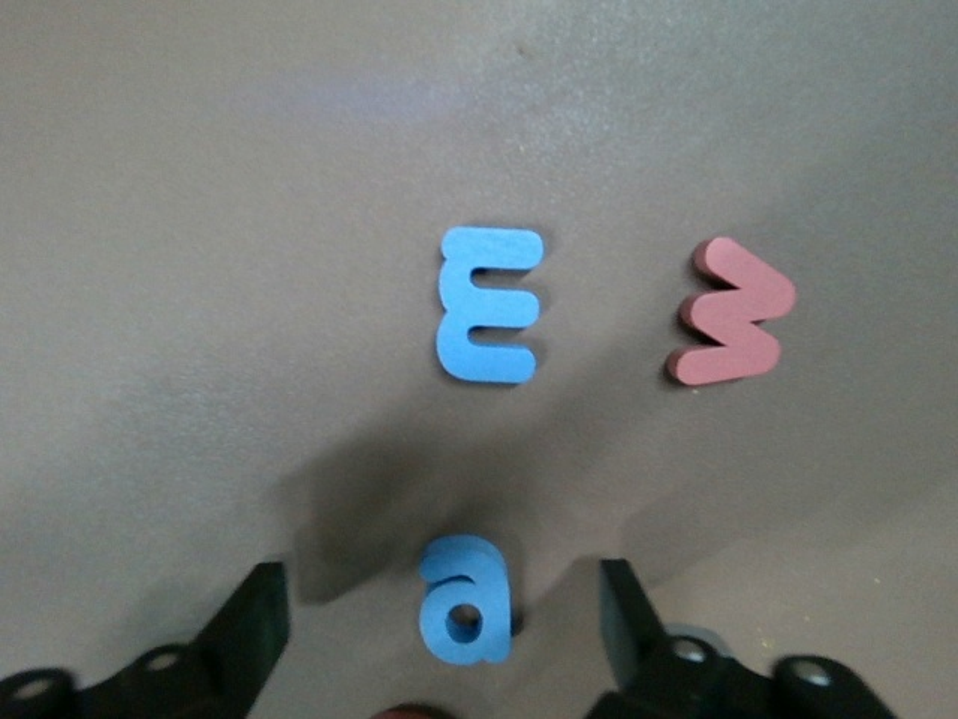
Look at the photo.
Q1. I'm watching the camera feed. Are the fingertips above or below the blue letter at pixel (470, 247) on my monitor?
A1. below

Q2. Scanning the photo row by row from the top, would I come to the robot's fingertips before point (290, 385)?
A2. no

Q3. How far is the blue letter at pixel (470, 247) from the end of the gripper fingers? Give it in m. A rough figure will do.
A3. 0.09

